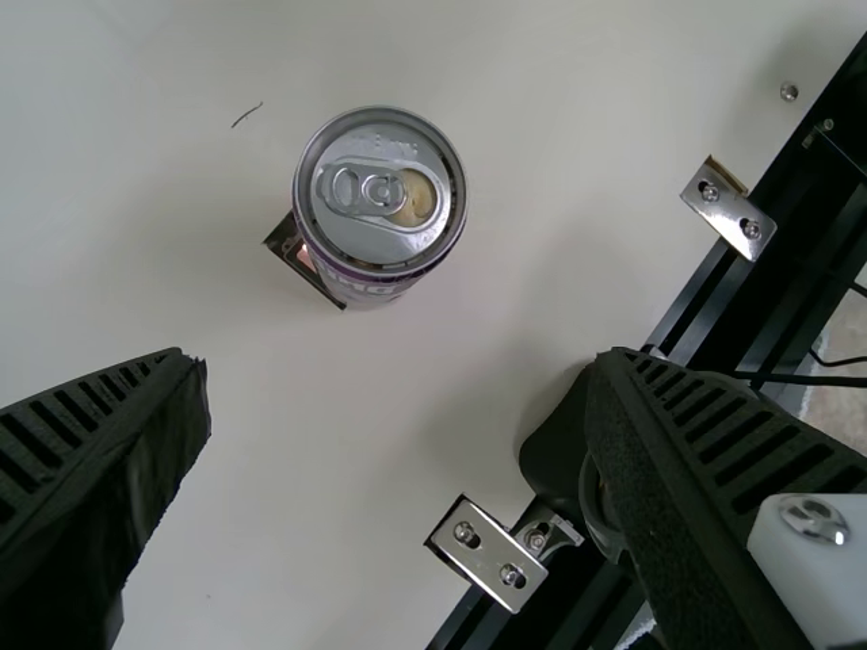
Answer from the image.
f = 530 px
**How broad is the can (metres)? Round it. Number only.**
0.06

